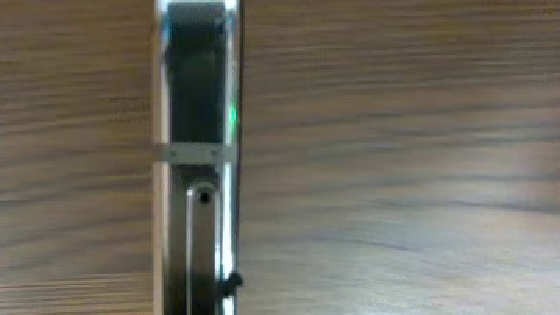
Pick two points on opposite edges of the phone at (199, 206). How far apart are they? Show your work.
Real size ≈ 1.1 cm
Opposite edges: (154, 206), (237, 207)
Apparent size = sqrt((237 - 154)^2 + (207 - 206)^2) = 83 px
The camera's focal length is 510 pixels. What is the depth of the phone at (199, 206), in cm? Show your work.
Distance = focal length * real size / apparent size = 510 * 1.1 / 83 = 6.8 cm
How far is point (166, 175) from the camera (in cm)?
6.6
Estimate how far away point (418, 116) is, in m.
0.117
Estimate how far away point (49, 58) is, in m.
0.105
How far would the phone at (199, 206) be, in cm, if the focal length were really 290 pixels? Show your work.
Distance = focal length * real size / apparent size = 290 * 1.1 / 83 = 3.8 cm
